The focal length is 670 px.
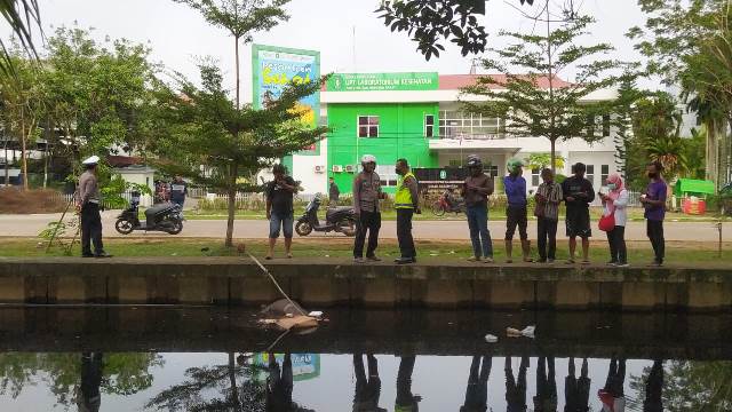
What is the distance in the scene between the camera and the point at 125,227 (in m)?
16.6

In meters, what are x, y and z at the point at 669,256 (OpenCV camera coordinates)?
(5.49, 0.92, 12.11)

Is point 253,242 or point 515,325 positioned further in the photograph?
point 253,242

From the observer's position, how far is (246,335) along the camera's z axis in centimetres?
830

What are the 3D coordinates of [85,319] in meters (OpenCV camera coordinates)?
(-3.94, 1.60, 9.41)

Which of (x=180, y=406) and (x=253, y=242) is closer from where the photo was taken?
(x=180, y=406)

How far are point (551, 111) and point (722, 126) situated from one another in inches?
1018

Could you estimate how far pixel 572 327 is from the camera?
891 cm

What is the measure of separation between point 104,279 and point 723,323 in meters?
9.18

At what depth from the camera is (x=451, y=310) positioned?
10188 mm

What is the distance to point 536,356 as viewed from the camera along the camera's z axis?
23.9 ft

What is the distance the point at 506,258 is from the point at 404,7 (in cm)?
731

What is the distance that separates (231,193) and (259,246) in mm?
1313

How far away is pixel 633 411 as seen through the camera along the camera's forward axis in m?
5.51

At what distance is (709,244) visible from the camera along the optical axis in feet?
47.5

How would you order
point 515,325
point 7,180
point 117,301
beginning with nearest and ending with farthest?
point 515,325 < point 117,301 < point 7,180

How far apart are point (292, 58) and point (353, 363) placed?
29956 mm

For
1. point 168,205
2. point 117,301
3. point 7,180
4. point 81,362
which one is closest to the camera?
point 81,362

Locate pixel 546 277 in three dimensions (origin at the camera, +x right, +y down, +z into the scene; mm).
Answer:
(2682, 1064, 9977)

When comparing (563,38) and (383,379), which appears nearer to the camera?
(383,379)

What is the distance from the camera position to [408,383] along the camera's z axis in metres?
6.27

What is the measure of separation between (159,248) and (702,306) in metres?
9.70

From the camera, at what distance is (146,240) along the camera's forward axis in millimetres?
14891
